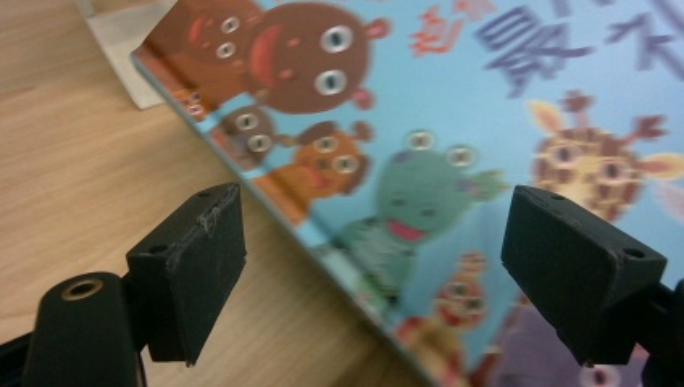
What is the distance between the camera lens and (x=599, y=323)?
66 mm

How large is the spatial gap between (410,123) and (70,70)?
0.25 meters

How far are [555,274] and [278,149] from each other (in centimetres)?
11.0

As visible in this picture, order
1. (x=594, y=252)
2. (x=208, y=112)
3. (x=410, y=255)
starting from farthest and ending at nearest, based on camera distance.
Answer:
(x=208, y=112)
(x=410, y=255)
(x=594, y=252)

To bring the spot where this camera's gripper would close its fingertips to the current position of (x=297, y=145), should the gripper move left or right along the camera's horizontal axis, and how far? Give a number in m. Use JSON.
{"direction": "left", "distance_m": 0.028}

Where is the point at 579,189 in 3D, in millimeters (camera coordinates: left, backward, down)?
(-88, -129, -2)

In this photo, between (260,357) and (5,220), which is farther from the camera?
(5,220)

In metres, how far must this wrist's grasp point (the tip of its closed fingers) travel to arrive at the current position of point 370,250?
0.03

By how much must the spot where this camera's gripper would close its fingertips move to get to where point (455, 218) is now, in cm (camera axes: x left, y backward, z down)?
(-3.3, -1.9, 0.2)

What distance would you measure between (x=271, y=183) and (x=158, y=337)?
85 millimetres

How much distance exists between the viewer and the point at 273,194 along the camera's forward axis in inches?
5.67

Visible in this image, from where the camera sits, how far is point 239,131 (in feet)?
0.50

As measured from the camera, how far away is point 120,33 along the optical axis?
274 mm

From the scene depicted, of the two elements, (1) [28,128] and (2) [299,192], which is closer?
(2) [299,192]

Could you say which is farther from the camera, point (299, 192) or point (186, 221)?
point (299, 192)

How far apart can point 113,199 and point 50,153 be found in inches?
2.12

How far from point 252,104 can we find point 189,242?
0.10 metres

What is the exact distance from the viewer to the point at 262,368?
0.14 m

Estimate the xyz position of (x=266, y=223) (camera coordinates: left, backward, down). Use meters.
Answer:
(0.038, -0.177, 0.015)

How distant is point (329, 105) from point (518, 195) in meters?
0.09

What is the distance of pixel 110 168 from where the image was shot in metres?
0.19

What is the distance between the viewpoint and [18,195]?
17.8 cm

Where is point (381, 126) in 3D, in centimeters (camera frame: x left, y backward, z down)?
(-1.6, -14.3, -2.7)

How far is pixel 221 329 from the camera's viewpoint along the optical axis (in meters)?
0.15

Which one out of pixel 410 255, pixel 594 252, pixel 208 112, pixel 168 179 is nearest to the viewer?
pixel 594 252

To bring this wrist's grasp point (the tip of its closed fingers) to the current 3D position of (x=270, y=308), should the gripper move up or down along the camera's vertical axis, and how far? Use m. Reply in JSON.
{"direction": "down", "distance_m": 0.042}

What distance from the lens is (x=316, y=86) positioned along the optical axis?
5.88 inches
